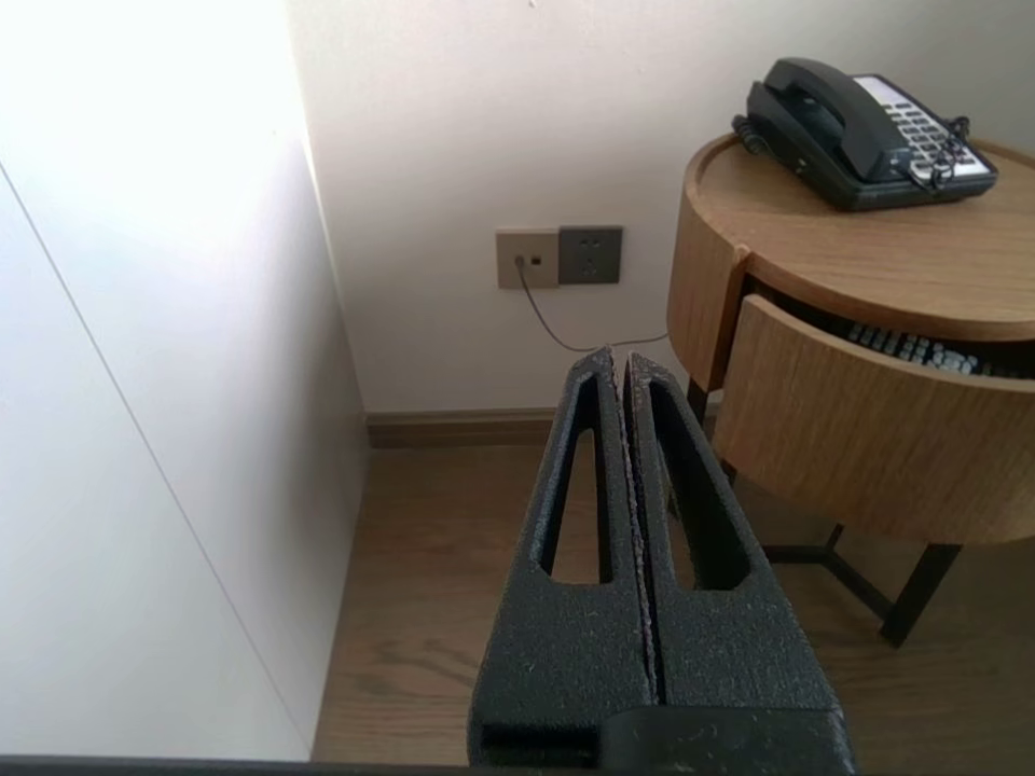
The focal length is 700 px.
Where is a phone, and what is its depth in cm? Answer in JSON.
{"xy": [875, 152], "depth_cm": 58.5}
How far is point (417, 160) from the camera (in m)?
0.866
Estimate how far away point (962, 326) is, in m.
0.496
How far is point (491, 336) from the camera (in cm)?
107.7
